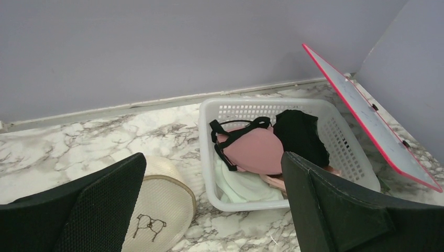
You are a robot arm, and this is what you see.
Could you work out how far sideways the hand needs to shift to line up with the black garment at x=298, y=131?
17.7 centimeters to the right or so.

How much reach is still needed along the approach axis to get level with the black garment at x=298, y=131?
The black garment at x=298, y=131: 23.8 centimeters.

